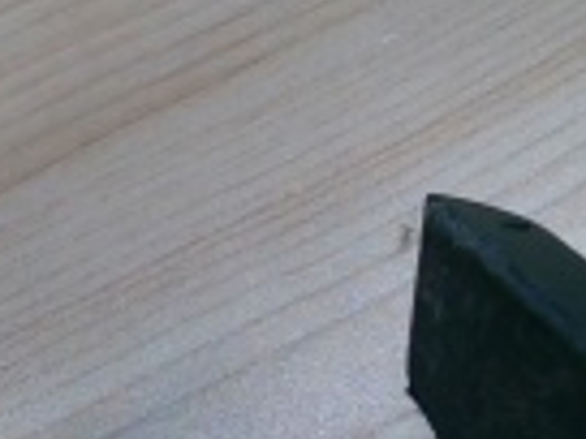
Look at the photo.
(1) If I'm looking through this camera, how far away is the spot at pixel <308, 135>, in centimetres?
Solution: 16.5
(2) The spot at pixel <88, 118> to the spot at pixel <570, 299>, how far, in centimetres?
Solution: 10.2
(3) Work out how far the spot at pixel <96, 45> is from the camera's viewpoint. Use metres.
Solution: 0.173
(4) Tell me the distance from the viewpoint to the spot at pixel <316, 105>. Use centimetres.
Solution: 16.8
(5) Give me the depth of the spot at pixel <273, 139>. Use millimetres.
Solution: 164
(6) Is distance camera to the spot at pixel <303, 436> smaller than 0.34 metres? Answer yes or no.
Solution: Yes
